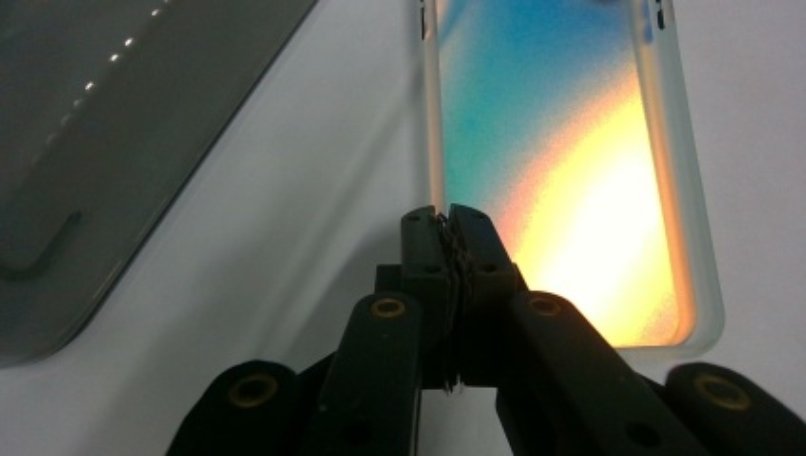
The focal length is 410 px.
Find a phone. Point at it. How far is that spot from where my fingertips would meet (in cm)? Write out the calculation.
Where the fingertips would meet: at (438, 255), depth: about 11.4 cm
Phone: at (561, 122), depth: about 12.5 cm
Ahead = object depth - fingertip depth = 12.5 - 11.4 = 1.1 cm
Right of the fingertips: about 3.9 cm
Down from the fingertips: about -4.0 cm
Distance = sqrt(ahead^2 + right^2 + down^2) = sqrt(1.1^2 + 3.9^2 + (-4.0)^2) = 5.7 cm
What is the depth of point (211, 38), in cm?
12.5
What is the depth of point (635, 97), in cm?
12.9
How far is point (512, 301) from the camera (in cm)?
7.3
